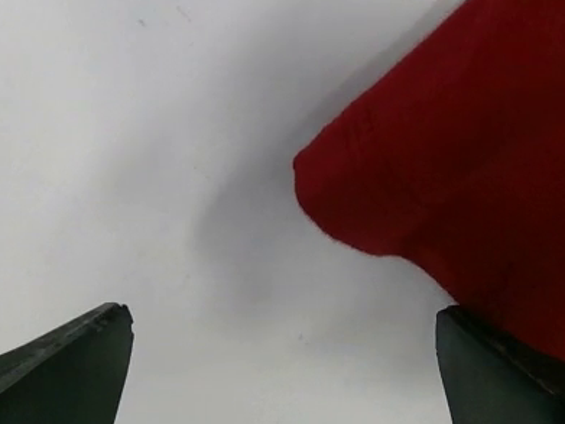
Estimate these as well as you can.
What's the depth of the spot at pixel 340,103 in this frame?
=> roughly 14 cm
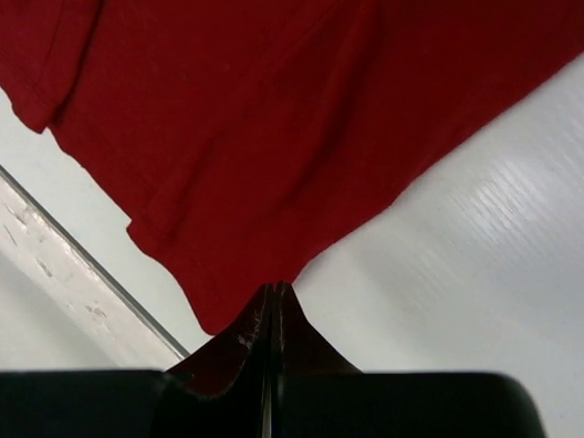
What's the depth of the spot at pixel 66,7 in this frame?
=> roughly 21 cm
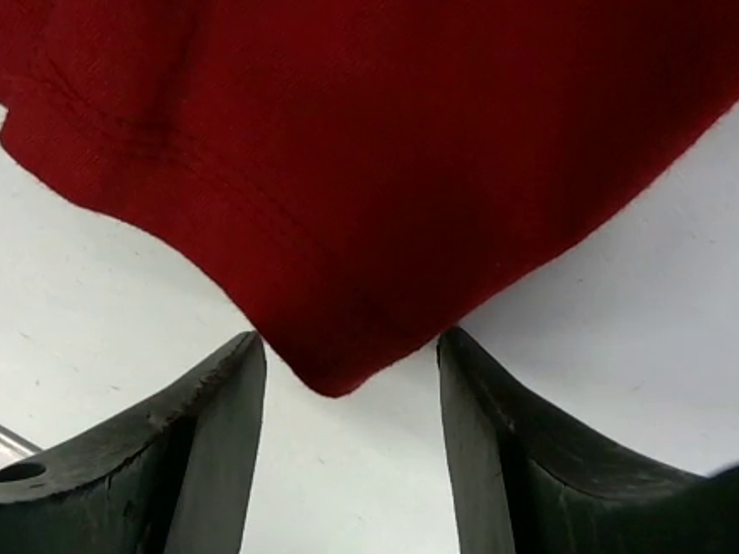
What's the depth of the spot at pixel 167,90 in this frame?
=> roughly 12 cm
